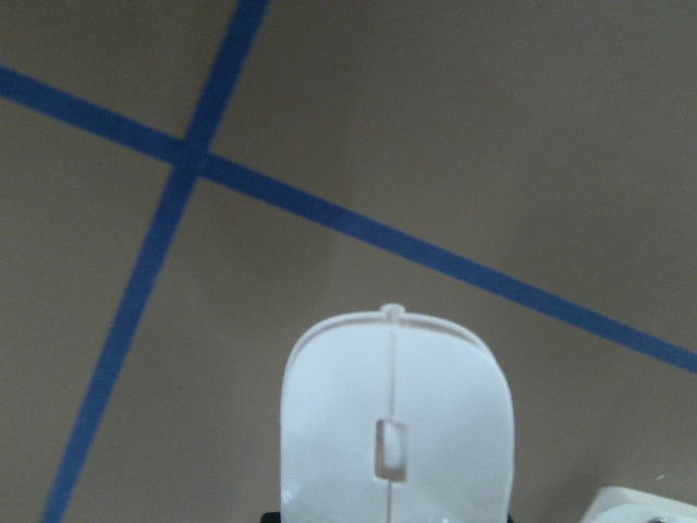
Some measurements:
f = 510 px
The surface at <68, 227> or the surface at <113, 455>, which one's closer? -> the surface at <68, 227>
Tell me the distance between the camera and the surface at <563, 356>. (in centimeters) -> 25.2 cm
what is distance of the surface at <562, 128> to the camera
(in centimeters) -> 21.0 cm
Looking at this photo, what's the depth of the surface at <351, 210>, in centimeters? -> 21.2 cm
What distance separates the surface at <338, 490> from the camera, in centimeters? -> 13.2 cm
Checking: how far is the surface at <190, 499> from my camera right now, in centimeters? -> 25.3 cm
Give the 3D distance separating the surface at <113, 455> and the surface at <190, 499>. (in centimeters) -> 4.4 cm
